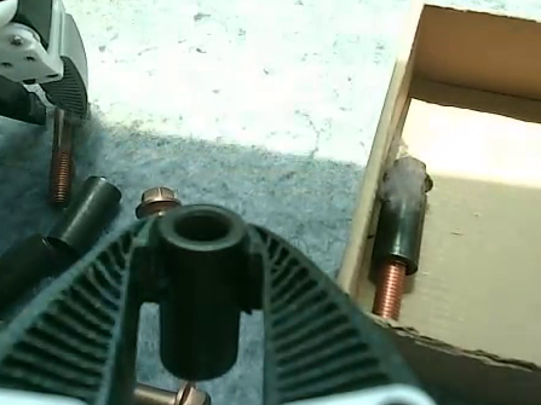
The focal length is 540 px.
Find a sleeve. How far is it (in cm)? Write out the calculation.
Pixel: (199, 298)
Endpoints: (195, 205), (215, 378)
Apparent size = √((215 − 195)² + (378 − 205)²) = 174 px
Actual size ≈ 3.9 cm
Depth = focal length × actual size / apparent size = 540 × 3.9 / 174 = 12.1 cm
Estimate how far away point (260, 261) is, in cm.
11.3
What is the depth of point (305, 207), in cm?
24.6
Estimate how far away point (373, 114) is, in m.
0.277
